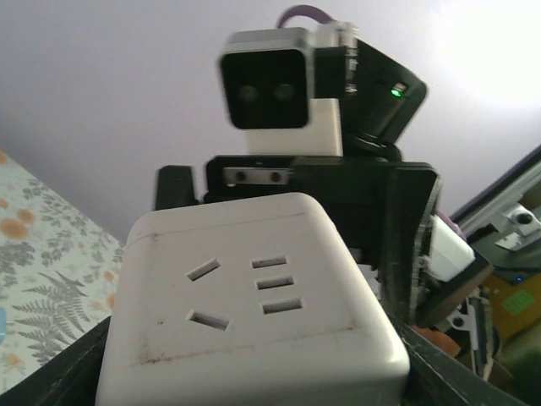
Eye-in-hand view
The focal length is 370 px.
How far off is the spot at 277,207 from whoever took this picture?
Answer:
Around 0.099 m
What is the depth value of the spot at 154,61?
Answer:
Around 0.638 m
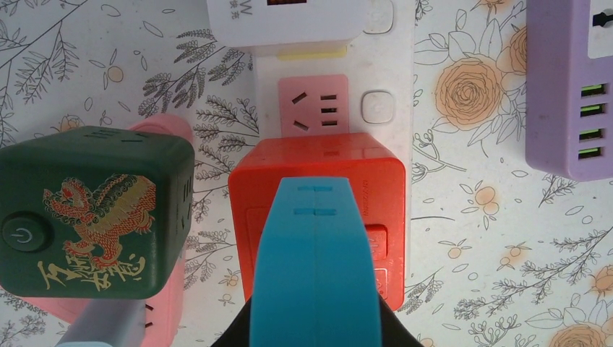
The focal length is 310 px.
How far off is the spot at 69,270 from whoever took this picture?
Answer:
Around 0.111 m
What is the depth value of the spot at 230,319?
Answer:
Around 0.223 m
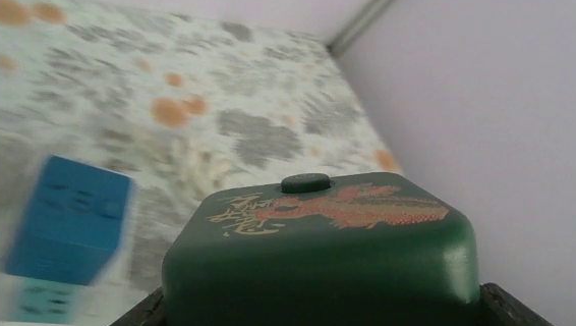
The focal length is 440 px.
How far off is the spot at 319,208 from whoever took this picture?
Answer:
Around 0.093 m
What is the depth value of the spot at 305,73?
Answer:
Around 0.716 m
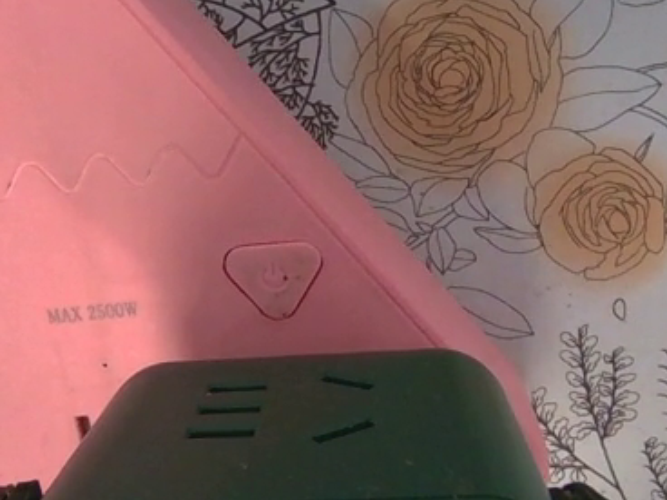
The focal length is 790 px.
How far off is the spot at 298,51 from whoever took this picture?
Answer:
Around 0.160 m
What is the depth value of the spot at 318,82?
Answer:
Around 0.161 m
